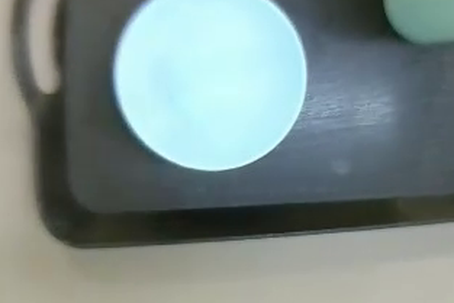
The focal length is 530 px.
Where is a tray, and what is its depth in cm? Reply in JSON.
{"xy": [411, 134], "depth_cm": 43.8}
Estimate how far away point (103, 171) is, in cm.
34.6
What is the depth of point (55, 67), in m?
0.33
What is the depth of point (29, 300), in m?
0.33
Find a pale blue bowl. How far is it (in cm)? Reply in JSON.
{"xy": [208, 63], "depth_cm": 32.5}
